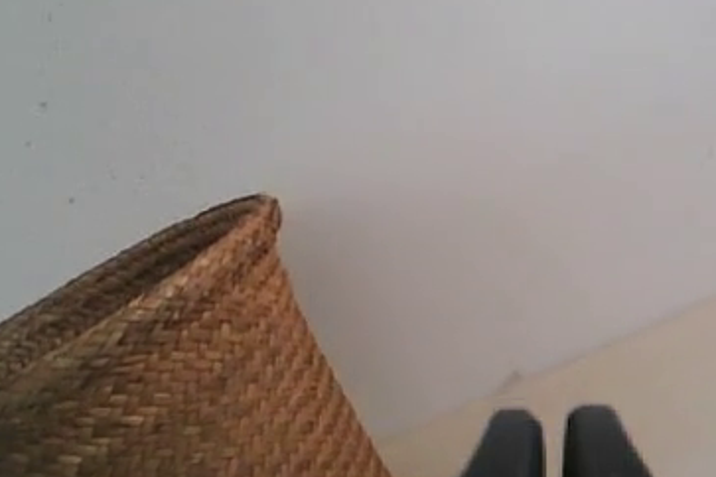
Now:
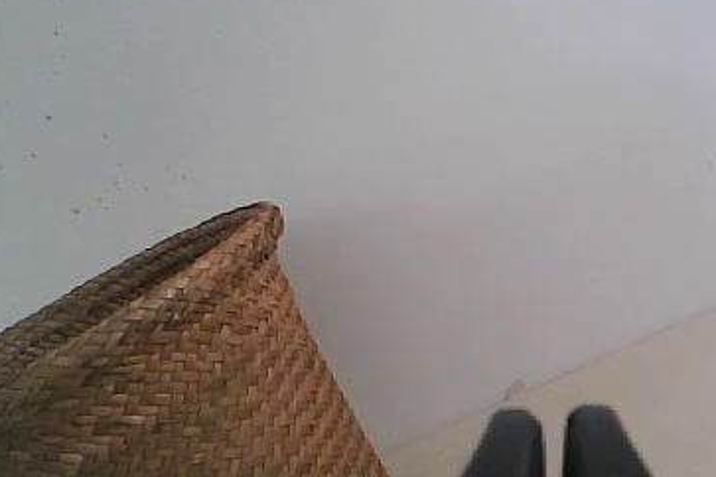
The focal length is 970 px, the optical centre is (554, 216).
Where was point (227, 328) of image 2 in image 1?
[227, 325]
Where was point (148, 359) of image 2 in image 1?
[147, 359]
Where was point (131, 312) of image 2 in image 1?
[129, 312]
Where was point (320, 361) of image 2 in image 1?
[319, 356]
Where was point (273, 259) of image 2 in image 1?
[272, 253]
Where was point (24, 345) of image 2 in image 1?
[20, 339]
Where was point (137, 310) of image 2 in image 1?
[135, 310]
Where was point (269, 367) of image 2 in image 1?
[268, 364]
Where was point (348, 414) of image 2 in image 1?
[347, 409]
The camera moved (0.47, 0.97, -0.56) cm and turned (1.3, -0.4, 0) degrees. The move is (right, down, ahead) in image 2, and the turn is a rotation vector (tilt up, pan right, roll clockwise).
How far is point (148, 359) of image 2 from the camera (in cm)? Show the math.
In image 1: (147, 359)
Lens distortion: small
Without the rotation = (147, 359) rotated by (-1.3, 0.4, 0) degrees = (153, 381)
Shift in y = 381 - 359 = 22 px
Pixels from centre = 381 - 216 = 165 px
Depth = (focal length × move down - pixels from centre × move ahead) / shift = (970 × 0.97 - 165 × (-0.56)) / 22 = (940.9 - (-92.4)) / 22 = 1033.3 / 22 = 47.0 cm
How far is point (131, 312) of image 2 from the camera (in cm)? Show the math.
In image 1: (129, 312)
Lens distortion: small
Without the rotation = (129, 312) rotated by (-1.3, 0.4, 0) degrees = (136, 334)
Shift in y = 334 - 312 = 22 px
Pixels from centre = 334 - 216 = 118 px
Depth = (focal length × move down - pixels from centre × move ahead) / shift = (970 × 0.97 - 118 × (-0.56)) / 22 = (940.9 - (-66.08)) / 22 = 1006.98 / 22 = 45.8 cm
